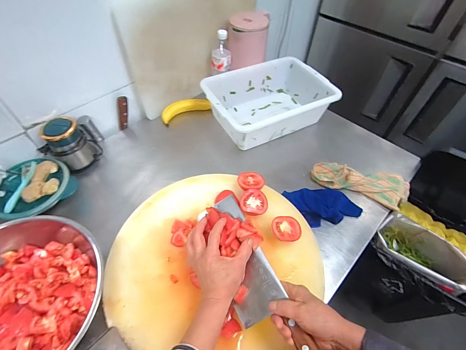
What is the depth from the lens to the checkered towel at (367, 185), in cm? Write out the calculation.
Opposite edges: (314, 165), (408, 197)
Physical size across the line of sight ≈ 28.6 cm
Size in the image = √((408 - 314)² + (197 - 165)²) = 99 px
Focal length ≈ 260 px
Depth = focal length · physical size / size in the image = 260 · 28.6 / 99 = 75.1 cm
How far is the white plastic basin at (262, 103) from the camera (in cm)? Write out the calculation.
Opposite edges: (217, 121), (327, 79)
Physical size across the line of sight ≈ 40.9 cm
Size in the image = √((327 - 217)² + (121 - 79)²) = 118 px
Depth = focal length · physical size / size in the image = 260 · 40.9 / 118 = 90.1 cm
